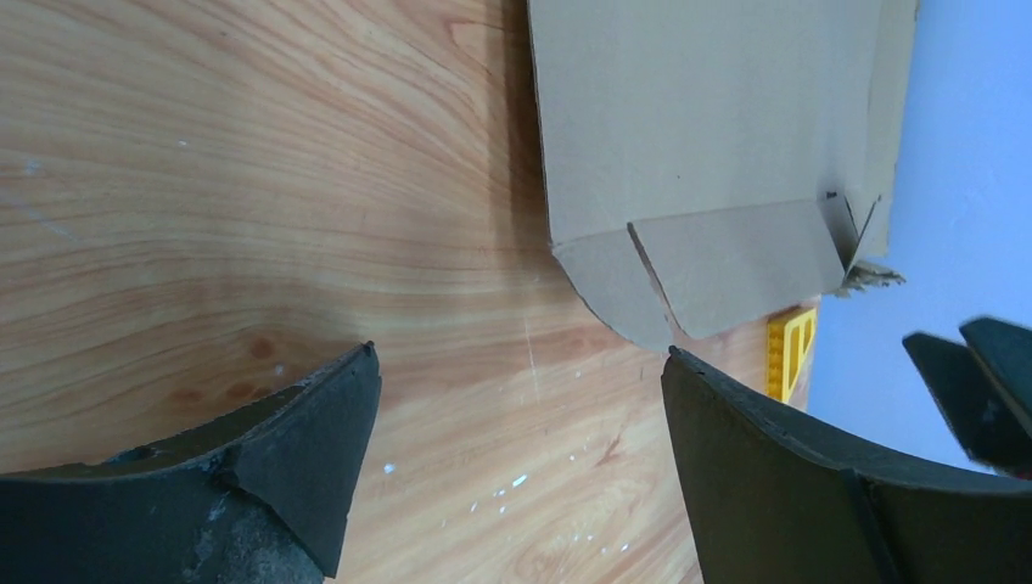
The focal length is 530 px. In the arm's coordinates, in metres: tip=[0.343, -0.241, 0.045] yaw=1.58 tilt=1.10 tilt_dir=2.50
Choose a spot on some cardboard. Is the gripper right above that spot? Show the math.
Cardboard: pixel (722, 102)
Going straight down, the gripper lands at: (435, 341)
Error right in the image ≈ 0.178 m
Error up in the image ≈ 0.108 m
Image right, in the arm's axes = (cos(yaw), sin(yaw)) = (cos(1.58), sin(1.58)) = (-0.009, 1.000)
Image up, in the arm's axes = (-sin(yaw), cos(yaw)) = (-1.000, -0.009)
Move = error right · image right + error up · image up = 0.178 · (-0.009, 1.000) + 0.108 · (-1.000, -0.009) = (-0.110, 0.177) m
New position = tip + move = (0.343, -0.241) + (-0.110, 0.177) = (0.233, -0.064) m
Length of the move = √((-0.110)² + 0.177²) = 0.208 m
Lined up (within 0.02 m)? 0.208 ≥ 0.02, so no
